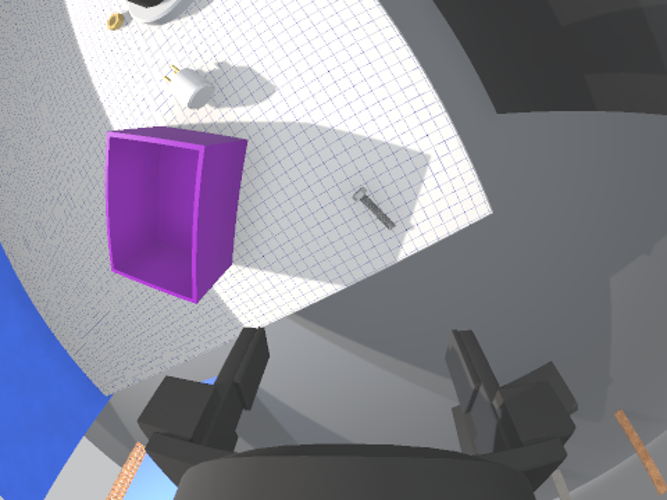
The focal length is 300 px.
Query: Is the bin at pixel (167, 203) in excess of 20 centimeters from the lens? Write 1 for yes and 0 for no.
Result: 1
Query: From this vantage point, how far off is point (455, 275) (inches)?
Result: Close to 39.7 inches.
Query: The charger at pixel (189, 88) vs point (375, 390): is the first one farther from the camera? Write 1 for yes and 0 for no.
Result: 0
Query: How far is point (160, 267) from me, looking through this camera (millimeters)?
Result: 263 millimeters or so.
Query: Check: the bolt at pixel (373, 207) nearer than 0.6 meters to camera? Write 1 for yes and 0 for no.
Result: 1
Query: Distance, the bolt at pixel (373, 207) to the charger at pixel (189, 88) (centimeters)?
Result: Estimated: 19.5 centimeters.
